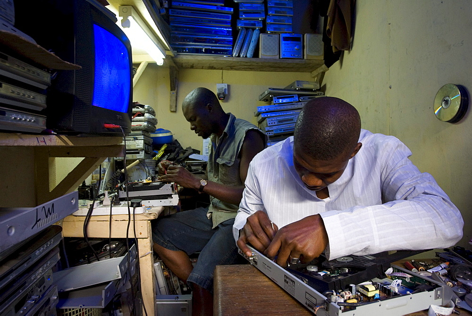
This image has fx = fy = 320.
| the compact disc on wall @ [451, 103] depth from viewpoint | 107.9 cm |
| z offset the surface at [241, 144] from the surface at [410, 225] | 74.1 cm |
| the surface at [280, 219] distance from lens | 93.1 cm |
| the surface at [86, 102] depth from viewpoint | 85.9 cm |
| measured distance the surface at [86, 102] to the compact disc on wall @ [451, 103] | 113.8 cm |
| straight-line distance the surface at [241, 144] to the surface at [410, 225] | 84.9 cm |
